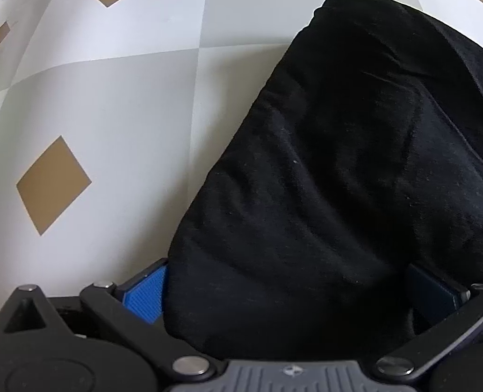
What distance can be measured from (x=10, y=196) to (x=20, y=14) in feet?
0.772

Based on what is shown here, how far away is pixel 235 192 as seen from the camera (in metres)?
0.158

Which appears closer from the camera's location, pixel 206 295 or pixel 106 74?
pixel 206 295

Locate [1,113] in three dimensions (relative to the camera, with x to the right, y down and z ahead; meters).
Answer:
(-0.188, -0.059, 0.217)

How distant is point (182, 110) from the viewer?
0.636 feet

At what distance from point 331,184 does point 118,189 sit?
0.108 metres

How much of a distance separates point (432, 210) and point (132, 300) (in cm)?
12.9

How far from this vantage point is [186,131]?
18.8 cm

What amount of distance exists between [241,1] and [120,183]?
6.20 inches

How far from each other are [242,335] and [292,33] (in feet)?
0.605

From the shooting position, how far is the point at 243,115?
189 mm

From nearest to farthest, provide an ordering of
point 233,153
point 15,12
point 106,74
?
point 233,153
point 106,74
point 15,12

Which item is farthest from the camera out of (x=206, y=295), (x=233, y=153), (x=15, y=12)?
(x=15, y=12)

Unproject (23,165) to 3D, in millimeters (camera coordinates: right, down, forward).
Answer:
(-138, -17, 188)

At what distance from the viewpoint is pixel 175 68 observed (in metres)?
0.207

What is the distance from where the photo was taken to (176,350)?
69mm

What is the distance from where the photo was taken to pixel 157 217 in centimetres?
17.0

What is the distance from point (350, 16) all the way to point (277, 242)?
0.126 meters

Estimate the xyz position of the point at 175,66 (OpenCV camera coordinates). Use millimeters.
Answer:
(-44, -80, 207)

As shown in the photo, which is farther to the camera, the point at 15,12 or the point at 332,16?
the point at 15,12

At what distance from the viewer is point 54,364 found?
5.8 centimetres

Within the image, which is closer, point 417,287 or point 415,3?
point 417,287

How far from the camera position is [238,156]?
163mm
